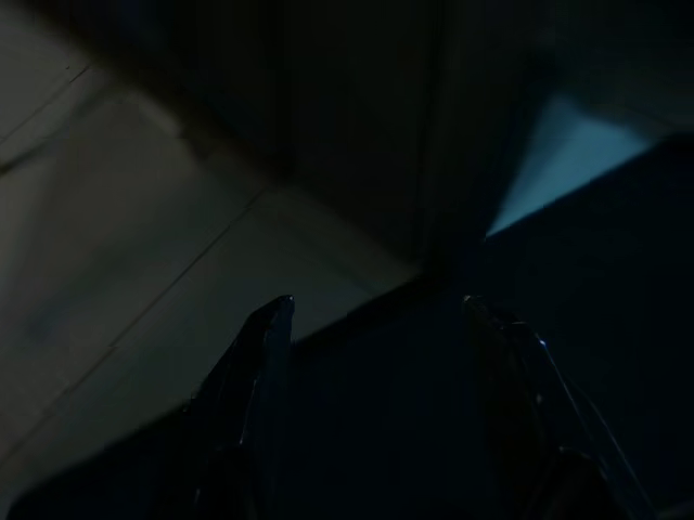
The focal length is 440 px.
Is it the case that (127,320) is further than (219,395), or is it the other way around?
(127,320)

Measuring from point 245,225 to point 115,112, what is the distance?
389 millimetres

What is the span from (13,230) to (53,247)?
0.326 feet

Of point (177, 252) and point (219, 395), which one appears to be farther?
point (177, 252)

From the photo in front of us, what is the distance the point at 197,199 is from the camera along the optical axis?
2.647ft

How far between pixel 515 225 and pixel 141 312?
2.125 feet

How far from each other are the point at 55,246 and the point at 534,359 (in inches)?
37.03

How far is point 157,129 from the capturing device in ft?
2.812

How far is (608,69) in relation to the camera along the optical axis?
0.817 m

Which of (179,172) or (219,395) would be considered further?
(179,172)

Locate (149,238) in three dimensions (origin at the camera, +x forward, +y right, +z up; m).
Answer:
(0.795, -0.365, 0.035)

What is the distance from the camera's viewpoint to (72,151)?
34.12 inches

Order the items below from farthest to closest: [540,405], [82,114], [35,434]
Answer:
1. [82,114]
2. [35,434]
3. [540,405]

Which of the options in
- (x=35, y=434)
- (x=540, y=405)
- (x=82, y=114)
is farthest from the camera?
(x=82, y=114)

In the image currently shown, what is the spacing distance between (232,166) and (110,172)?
0.813 feet

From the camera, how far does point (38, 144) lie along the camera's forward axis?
88.2cm

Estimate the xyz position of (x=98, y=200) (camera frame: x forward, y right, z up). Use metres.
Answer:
(0.827, -0.479, 0.110)

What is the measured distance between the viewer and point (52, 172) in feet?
2.809

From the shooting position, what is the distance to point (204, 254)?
777mm

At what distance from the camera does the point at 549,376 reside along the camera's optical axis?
75 mm

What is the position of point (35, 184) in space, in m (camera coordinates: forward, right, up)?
(0.854, -0.621, 0.146)

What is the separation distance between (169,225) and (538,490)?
0.818m

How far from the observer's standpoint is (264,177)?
0.809 m
